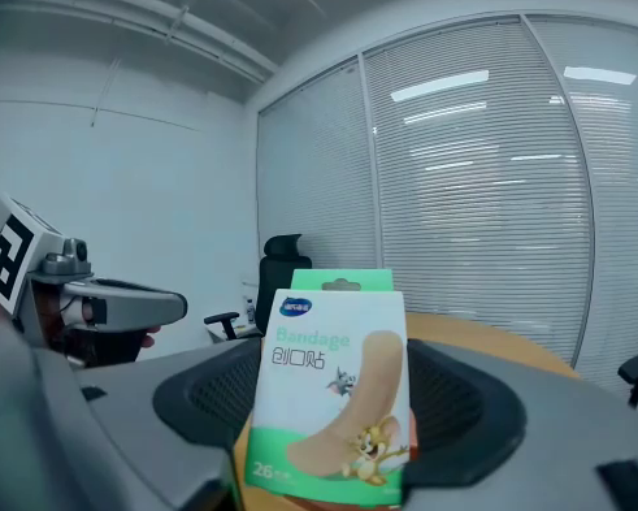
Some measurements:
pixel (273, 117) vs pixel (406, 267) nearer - Pixel (406, 267).
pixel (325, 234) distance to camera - 1.28 meters.
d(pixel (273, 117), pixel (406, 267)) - 1.64 meters.
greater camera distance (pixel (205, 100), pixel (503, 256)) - Pixel (205, 100).
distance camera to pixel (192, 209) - 1.52 meters.
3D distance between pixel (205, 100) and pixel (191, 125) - 0.33 meters.
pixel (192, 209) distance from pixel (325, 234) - 1.17 meters.
